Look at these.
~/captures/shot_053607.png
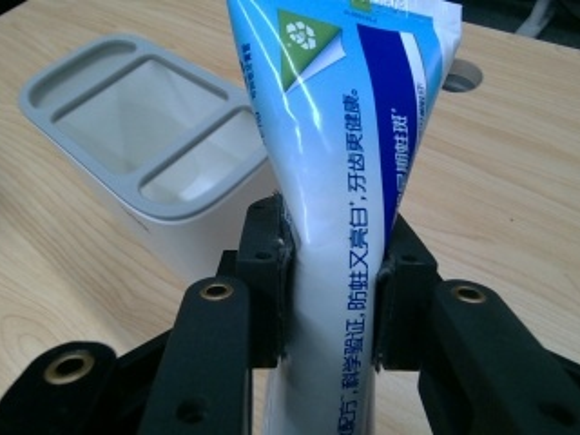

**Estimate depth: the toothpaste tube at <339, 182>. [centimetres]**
about 8.0 cm

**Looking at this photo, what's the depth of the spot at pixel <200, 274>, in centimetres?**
about 19.6 cm

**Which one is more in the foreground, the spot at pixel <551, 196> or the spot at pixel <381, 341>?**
the spot at pixel <381, 341>

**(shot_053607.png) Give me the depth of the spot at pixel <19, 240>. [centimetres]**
about 29.6 cm

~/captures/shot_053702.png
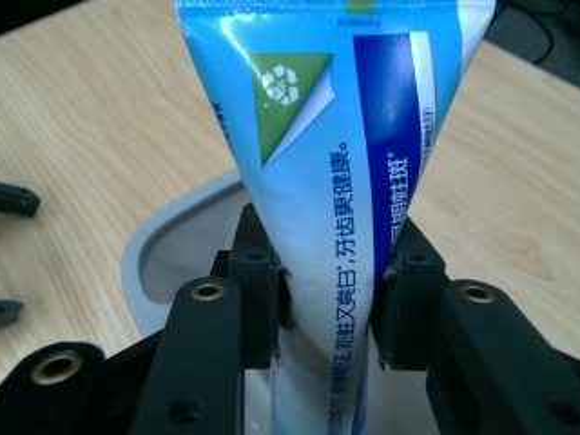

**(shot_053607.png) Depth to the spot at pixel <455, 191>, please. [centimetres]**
about 28.3 cm

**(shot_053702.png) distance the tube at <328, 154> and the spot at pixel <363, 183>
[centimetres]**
about 0.9 cm

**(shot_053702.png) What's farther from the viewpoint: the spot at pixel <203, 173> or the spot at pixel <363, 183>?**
the spot at pixel <203, 173>

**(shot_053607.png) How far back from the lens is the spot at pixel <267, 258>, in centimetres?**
about 8.1 cm

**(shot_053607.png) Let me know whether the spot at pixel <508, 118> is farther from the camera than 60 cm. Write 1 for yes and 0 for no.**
0

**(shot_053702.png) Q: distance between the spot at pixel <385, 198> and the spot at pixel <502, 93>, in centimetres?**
about 31.9 cm

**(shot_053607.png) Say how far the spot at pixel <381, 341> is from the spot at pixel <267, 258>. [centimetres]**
about 3.1 cm

